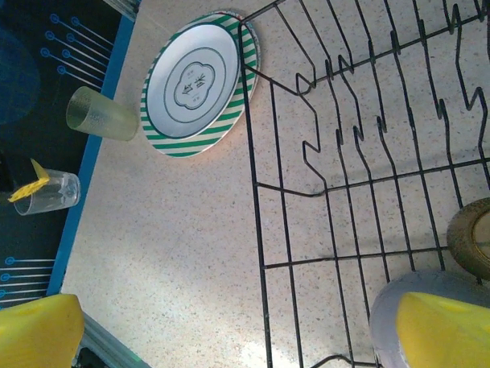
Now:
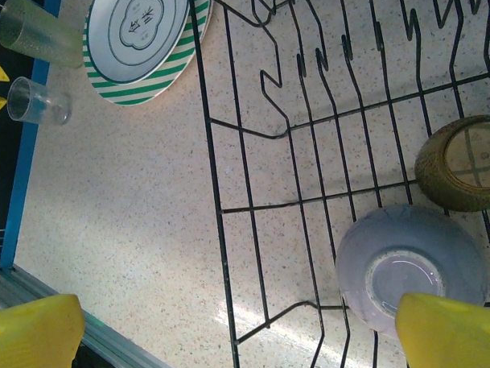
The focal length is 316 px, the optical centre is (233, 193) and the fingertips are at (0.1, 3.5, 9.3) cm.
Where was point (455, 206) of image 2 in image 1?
[486, 277]
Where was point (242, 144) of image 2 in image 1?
[283, 204]
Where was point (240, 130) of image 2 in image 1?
[282, 191]
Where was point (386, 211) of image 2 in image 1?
[420, 276]
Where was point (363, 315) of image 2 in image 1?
out of view
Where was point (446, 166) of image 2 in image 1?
[475, 243]
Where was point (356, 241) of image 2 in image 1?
[391, 302]
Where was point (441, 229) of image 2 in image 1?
[472, 297]
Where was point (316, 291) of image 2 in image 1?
[350, 345]
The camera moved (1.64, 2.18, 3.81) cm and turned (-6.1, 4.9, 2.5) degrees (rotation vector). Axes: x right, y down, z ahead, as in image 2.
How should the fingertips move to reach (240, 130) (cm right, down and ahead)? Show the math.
In image 1: (282, 191)
Lens distortion: small
Corrected for the turn = (282, 191) rotated by (6.1, -4.9, -2.5) degrees = (254, 156)
Disparity in y = 156 - 130 = 26 px
Pixels from centre = 156 - 193 = -37 px
Depth = (focal length · move down - pixels from centre · move ahead) / disparity = (316 · 2.18 - (-37) · 3.81) / 26 = (688.88 - (-140.97)) / 26 = 829.85 / 26 = 31.9 cm
Right of the camera = (x - centre x) · depth / focal length = (240 - 233) · 31.9 / 316 = 0.7 cm
Down from the camera = (y - centre y) · depth / focal length = (130 - 193) · 31.9 / 316 = -6.4 cm
From the fingertips = (right, down, depth) - fingertips = (0.7, -6.4, 31.9) - (0.1, 3.5, 9.3) = (0.6, -9.9, 22.6) cm
Between the fingers? no
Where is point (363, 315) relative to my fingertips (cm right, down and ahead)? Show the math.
In image 1: out of view, so can't triangulate
Depth by eye ≈ 25.2 cm
Right of the camera = (x - centre x) · depth / focal length = (363 - 233) · 25.2 / 316 = 10.4 cm
Down from the camera = (y - centre y) · depth / focal length = (315 - 193) · 25.2 / 316 = 9.7 cm
From the fingertips = (right, down, depth) - fingertips = (10.4, 9.7, 25.2) - (0.1, 3.5, 9.3) = (10.3, 6.2, 15.9) cm
Between the fingers? no
